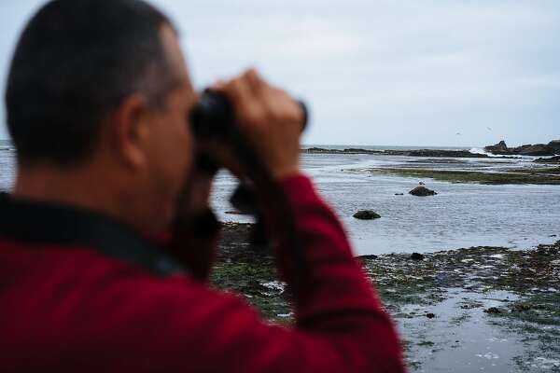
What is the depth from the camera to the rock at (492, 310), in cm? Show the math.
Edge pixels: (484, 310), (500, 310)
Real size parallel to the image plane ≈ 30.5 cm
Size in pixels = 500 − 484 = 16 px
Focal length ≈ 550 px
Depth = focal length × real size ÷ size in pixels = 550 × 30.5 ÷ 16 = 1048.4 cm
